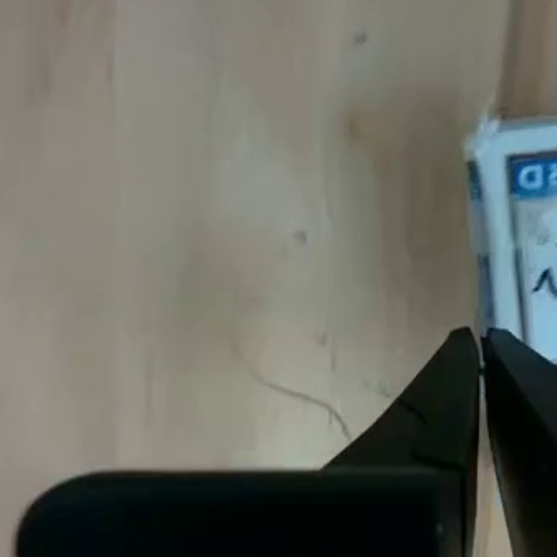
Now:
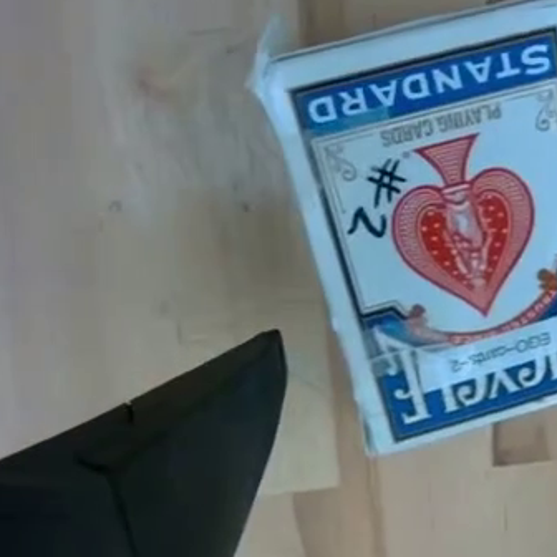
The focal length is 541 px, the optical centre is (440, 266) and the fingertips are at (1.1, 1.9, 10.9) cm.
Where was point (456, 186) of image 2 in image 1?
out of view
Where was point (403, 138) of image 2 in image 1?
out of view
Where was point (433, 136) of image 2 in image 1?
out of view
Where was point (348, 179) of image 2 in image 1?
[541, 242]
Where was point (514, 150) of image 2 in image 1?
out of view
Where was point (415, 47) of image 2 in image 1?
out of view
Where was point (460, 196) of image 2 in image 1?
out of view
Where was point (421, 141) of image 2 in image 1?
out of view
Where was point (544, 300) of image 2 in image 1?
out of view
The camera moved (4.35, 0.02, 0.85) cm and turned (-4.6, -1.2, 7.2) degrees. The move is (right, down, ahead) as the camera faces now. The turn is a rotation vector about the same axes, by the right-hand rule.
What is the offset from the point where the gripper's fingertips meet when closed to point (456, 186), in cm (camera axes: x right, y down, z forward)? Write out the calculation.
In image 1: out of view, so can't triangulate
Depth ≈ 12.1 cm
Right of the camera = (x − centre x) × depth / focal length = (456 − 440) × 12.1 / 541 = 0.4 cm
Down from the camera = (y − centre y) × depth / focal length = (186 − 266) × 12.1 / 541 = -1.8 cm
Offset = (right, down, depth) − fingertips = (0.4, -1.8, 12.1) − (1.1, 1.9, 10.9) = (-0.7, -3.7, 1.2) cm
Between the fingers? no
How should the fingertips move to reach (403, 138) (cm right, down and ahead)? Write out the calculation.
In image 1: out of view, so can't triangulate
Depth ≈ 11.7 cm
Right of the camera = (x − centre x) × depth / focal length = (403 − 440) × 11.7 / 541 = -0.8 cm
Down from the camera = (y − centre y) × depth / focal length = (138 − 266) × 11.7 / 541 = -2.8 cm
Offset = (right, down, depth) − fingertips = (-0.8, -2.8, 11.7) − (1.1, 1.9, 10.9) = (-1.9, -4.7, 0.8) cm
Between the fingers? no
